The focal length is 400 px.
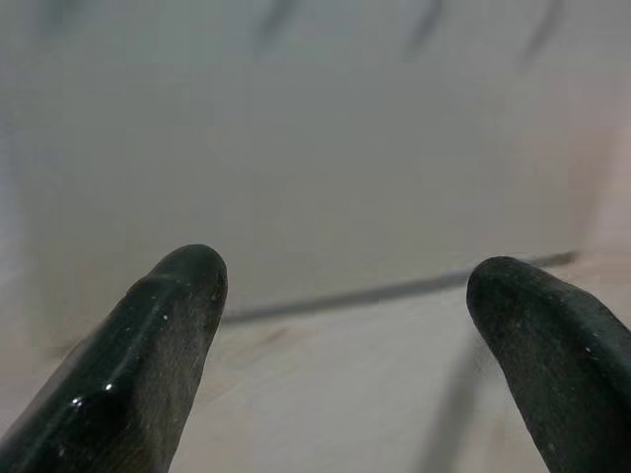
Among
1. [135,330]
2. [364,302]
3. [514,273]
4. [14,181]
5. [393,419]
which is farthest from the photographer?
[393,419]

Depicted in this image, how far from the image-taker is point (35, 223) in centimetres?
11.9

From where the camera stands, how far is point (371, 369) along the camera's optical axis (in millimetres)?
204

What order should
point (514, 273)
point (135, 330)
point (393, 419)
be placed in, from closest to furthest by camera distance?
point (135, 330) < point (514, 273) < point (393, 419)

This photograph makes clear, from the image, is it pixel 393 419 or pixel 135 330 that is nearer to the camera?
pixel 135 330

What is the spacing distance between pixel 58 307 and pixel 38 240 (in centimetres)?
2.4

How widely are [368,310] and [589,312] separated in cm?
12.5

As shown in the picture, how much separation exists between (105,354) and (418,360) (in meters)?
0.19

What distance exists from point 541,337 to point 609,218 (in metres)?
0.20

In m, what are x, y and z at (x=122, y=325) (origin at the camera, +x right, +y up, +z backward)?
(-0.031, -0.014, -0.063)

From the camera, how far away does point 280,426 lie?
19.3cm

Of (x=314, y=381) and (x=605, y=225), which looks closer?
(x=314, y=381)

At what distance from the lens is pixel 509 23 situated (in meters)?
0.16

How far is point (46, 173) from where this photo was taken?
11.5 centimetres

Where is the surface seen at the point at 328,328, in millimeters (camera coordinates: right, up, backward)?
(5, -42, -183)

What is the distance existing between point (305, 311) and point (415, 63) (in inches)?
4.28

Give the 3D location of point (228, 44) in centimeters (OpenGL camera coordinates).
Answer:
(-2.8, 5.9, -12.2)

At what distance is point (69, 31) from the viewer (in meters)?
0.11

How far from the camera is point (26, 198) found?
4.53 inches

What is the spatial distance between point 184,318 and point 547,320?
65mm

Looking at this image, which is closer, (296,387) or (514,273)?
(514,273)

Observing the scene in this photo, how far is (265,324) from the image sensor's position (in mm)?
167

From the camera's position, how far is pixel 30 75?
107 mm
